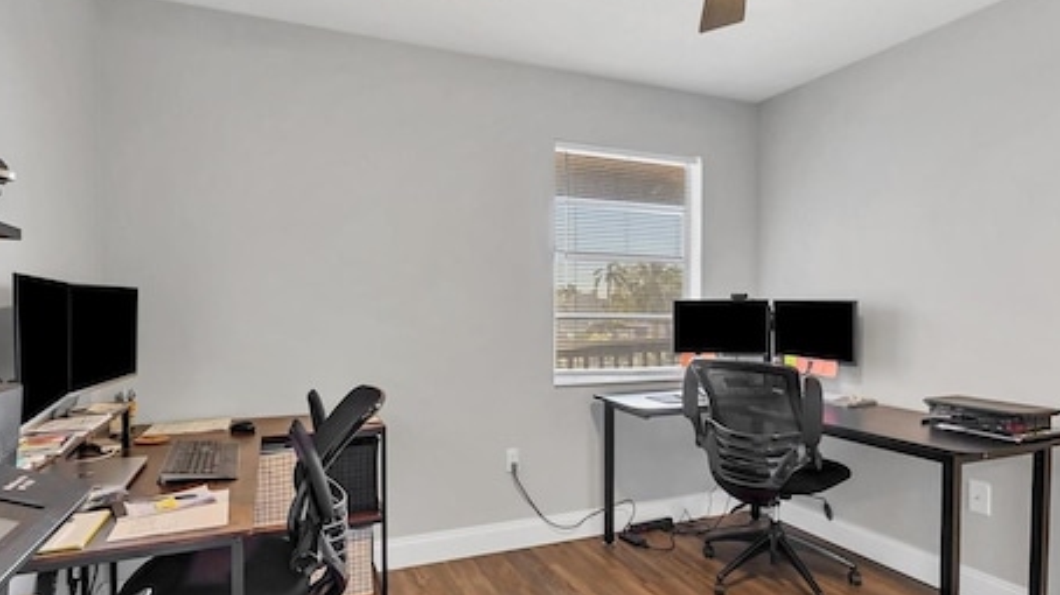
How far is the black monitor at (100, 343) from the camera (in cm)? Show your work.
Edge pixels: (90, 284), (90, 388)
Actual size ≈ 34.2 cm
Size in the image = 388 - 284 = 104 px
Focal length ≈ 610 px
Distance = focal length · actual size / size in the image = 610 · 34.2 / 104 = 200.6 cm
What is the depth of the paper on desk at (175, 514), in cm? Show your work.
Edge pixels: (114, 521), (230, 504)
Actual size ≈ 27.5 cm
Size in the image = √((230 - 114)² + (521 - 504)²) = 117 px
Distance = focal length · actual size / size in the image = 610 · 27.5 / 117 = 143.4 cm
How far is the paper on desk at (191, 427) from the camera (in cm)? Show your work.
Edge pixels: (144, 430), (231, 423)
Actual size ≈ 35.8 cm
Size in the image = √((231 - 144)² + (430 - 423)²) = 87 px
Distance = focal length · actual size / size in the image = 610 · 35.8 / 87 = 251.0 cm
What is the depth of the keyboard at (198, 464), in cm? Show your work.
Edge pixels: (160, 466), (238, 465)
Actual size ≈ 24.6 cm
Size in the image = √((238 - 160)² + (466 - 465)²) = 78 px
Distance = focal length · actual size / size in the image = 610 · 24.6 / 78 = 192.4 cm
